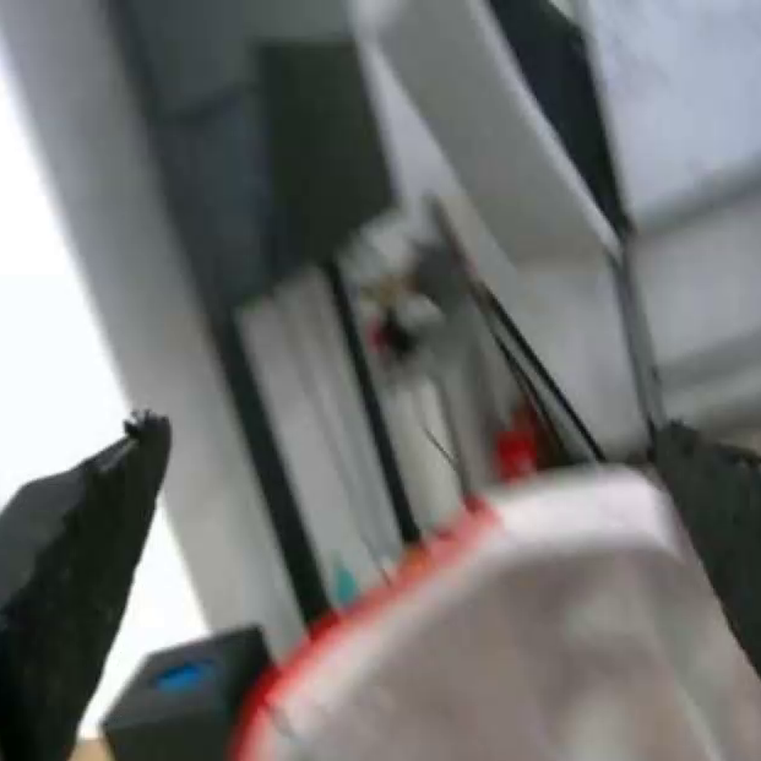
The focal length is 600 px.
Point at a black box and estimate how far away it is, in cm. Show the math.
Location: (170, 727)
Edges: (105, 739), (244, 699)
Span in the image = √((244 − 105)² + (739 − 699)²) = 145 px
Physical span ≈ 19.2 cm
Depth = focal length × physical span ÷ span in the image = 600 × 19.2 ÷ 145 = 79.4 cm
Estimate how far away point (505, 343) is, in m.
2.672
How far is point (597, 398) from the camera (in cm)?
294.8
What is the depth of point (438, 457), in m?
1.926
